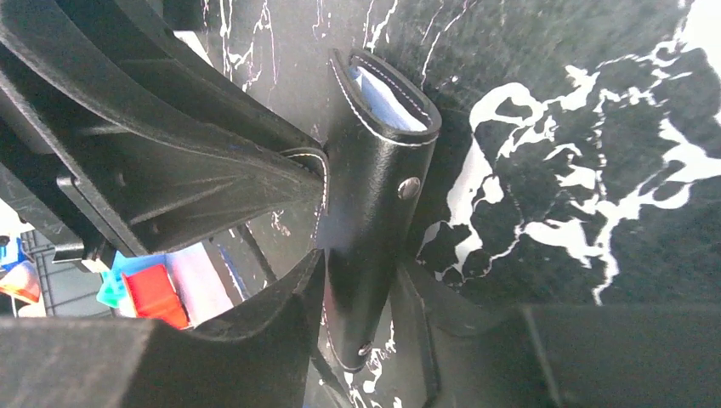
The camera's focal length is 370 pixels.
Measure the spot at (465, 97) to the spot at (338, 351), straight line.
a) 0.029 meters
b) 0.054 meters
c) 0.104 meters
c
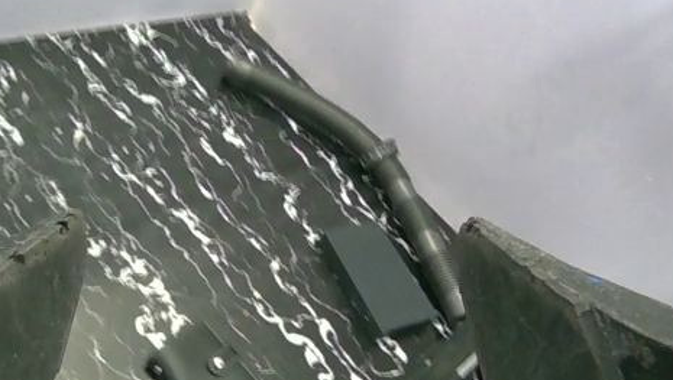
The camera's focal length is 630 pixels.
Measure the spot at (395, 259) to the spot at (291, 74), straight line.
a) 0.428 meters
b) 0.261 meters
a
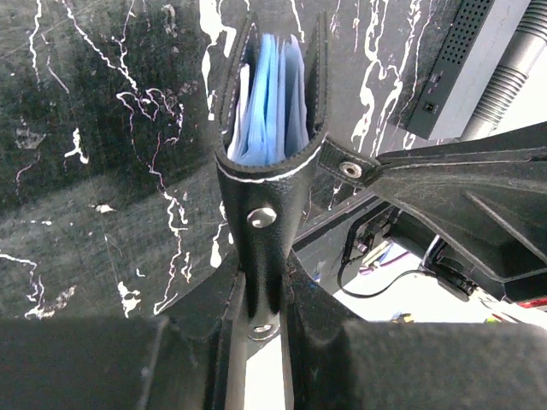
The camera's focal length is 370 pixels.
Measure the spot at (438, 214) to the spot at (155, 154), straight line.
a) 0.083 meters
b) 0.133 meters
b
